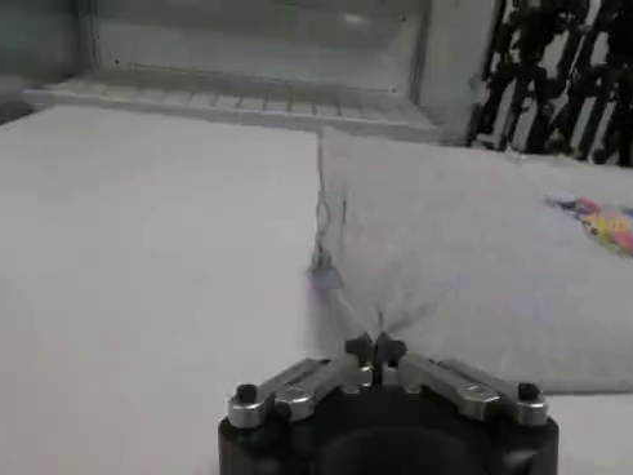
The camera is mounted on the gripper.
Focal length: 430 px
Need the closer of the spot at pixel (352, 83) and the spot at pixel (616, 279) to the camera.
The spot at pixel (616, 279)
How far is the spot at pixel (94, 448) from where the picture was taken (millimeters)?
About 182 mm
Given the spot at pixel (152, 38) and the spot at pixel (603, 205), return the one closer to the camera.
The spot at pixel (603, 205)
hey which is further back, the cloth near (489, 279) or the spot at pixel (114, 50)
The spot at pixel (114, 50)
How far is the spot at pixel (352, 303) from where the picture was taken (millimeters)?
About 278 mm
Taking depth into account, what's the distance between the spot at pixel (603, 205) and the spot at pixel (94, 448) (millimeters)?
About 538 mm
